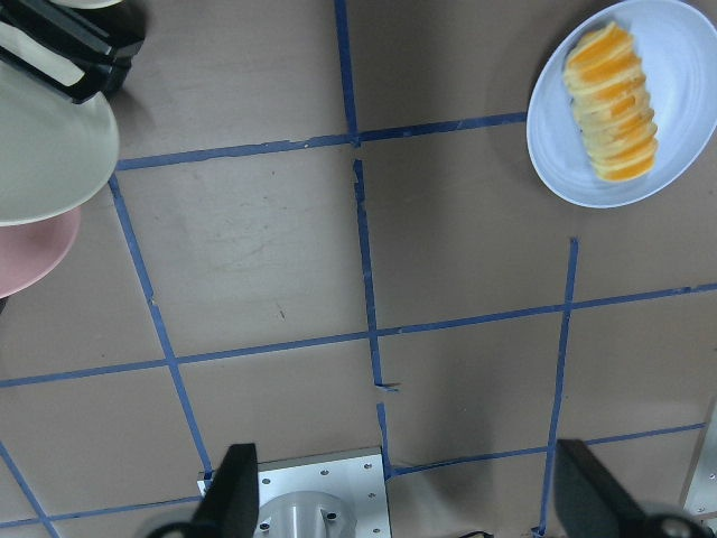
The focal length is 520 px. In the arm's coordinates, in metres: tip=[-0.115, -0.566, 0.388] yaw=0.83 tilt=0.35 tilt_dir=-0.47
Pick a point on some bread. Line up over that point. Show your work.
Bread: pixel (603, 75)
Spot straight below the gripper: (335, 154)
Gap right in the image ≈ 0.242 m
Gap up in the image ≈ 0.071 m
Image right, in the arm's axes = (cos(yaw), sin(yaw)) = (cos(0.83), sin(0.83)) = (0.675, 0.738)
Image up, in the arm's axes = (-sin(yaw), cos(yaw)) = (-0.738, 0.675)
Move = gap right × image right + gap up × image up = 0.242 × (0.675, 0.738) + 0.071 × (-0.738, 0.675) = (0.111, 0.227) m
Target = tip + move = (-0.115, -0.566) + (0.111, 0.227) = (-0.004, -0.339) m
Length of the move = √(0.111² + 0.227²) = 0.253 m
Lined up before moving (within 0.02 m)? 0.253 ≥ 0.02, so no
